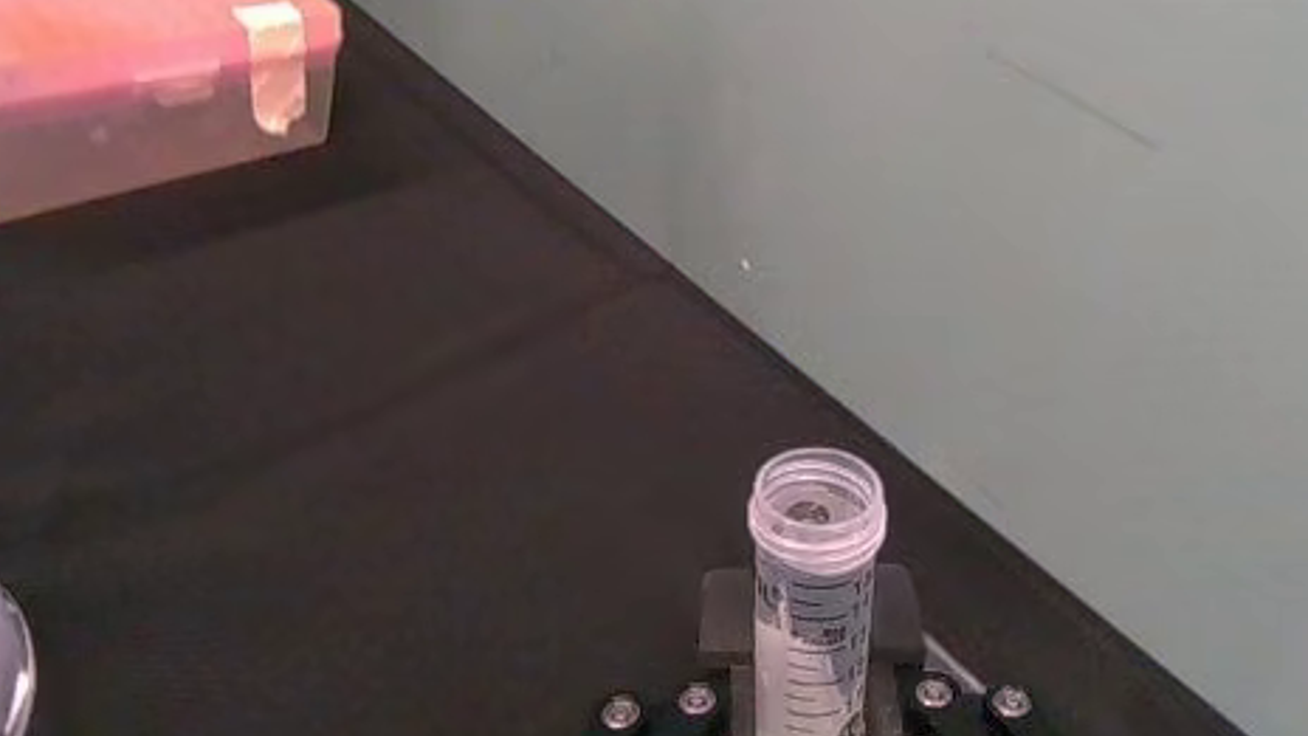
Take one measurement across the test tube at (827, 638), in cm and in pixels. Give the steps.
Actual size ≈ 1.5 cm
Edge pixels: (754, 638), (869, 638)
Size in the image = 869 - 754 = 115 px
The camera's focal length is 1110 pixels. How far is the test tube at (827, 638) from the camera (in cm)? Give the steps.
Distance from the camera = focal length × actual size / size in the image = 1110 × 1.5 / 115 = 14.5 cm
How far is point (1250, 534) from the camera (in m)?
0.694
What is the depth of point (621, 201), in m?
0.994
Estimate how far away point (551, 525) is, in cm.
30.0
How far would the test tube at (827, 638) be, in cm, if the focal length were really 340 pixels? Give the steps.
Distance from the camera = focal length × actual size / size in the image = 340 × 1.5 / 115 = 4.4 cm
